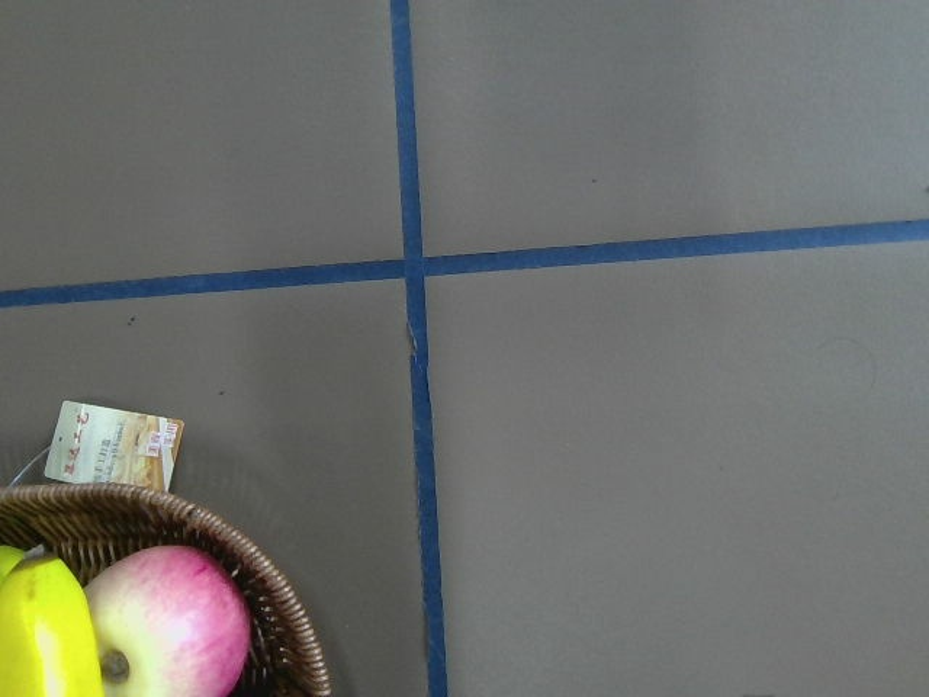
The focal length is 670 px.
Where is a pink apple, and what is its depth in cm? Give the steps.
Location: (169, 613)
Edge pixels: (93, 621), (248, 621)
Span in the image = 248 − 93 = 155 px
Real span ≈ 6.7 cm
Depth = focal length × real span ÷ span in the image = 670 × 6.7 ÷ 155 = 29.0 cm
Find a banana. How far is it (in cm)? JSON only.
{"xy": [47, 630], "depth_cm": 26.3}
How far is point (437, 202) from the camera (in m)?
0.357
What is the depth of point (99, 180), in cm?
37.5
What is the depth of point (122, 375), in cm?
37.3
